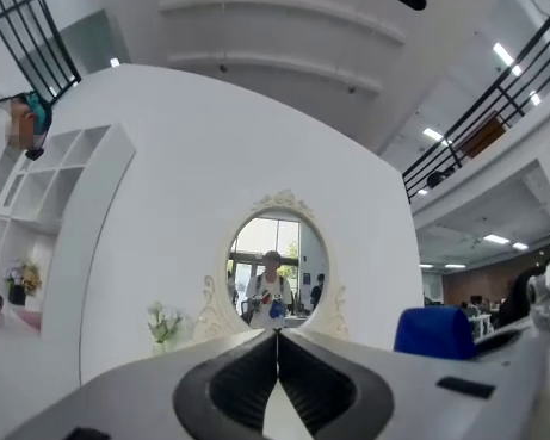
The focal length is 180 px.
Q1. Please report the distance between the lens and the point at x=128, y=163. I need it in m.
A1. About 0.950 m.

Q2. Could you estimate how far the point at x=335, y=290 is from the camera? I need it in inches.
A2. Roughly 29.3 in from the viewpoint.

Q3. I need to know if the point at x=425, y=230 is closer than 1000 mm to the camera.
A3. Nope.

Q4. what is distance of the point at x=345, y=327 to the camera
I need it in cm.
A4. It's 68.0 cm away.

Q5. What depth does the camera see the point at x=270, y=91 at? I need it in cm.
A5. The depth is 384.2 cm.

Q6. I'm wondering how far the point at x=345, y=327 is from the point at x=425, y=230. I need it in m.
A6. Roughly 3.324 m in a straight line.

